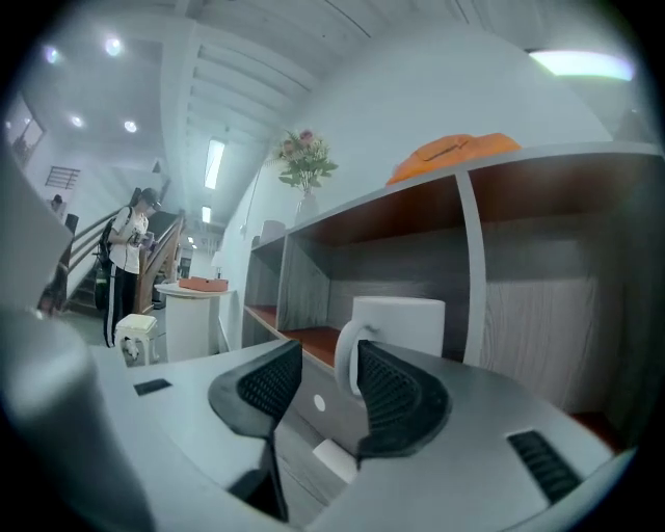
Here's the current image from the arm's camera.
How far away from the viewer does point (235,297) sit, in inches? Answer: Approx. 54.5 inches
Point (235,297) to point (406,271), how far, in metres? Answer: Approx. 1.592 metres
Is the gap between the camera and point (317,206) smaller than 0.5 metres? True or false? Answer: True
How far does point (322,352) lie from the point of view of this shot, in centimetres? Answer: Approx. 22.0 centimetres
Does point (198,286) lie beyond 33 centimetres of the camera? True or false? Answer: True
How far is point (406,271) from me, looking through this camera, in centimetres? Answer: Approx. 26.1 centimetres
